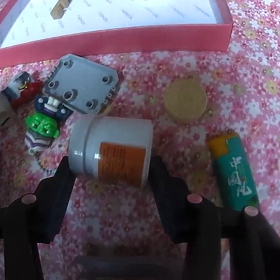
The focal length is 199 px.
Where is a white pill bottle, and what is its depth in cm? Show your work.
Pixel: (113, 148)
Opposite edges: (69, 144), (150, 154)
Size in the image = √((150 − 69)² + (154 − 144)²) = 82 px
Physical size ≈ 4.3 cm
Distance = focal length × physical size / size in the image = 199 × 4.3 / 82 = 10.4 cm
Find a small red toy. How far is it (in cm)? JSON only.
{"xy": [23, 89], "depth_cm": 16.8}
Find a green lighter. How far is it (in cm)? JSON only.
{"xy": [234, 171], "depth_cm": 10.2}
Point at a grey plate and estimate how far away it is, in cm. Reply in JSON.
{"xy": [81, 87], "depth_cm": 16.5}
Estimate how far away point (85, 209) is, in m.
0.125
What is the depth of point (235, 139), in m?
0.111
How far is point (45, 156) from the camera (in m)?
0.152
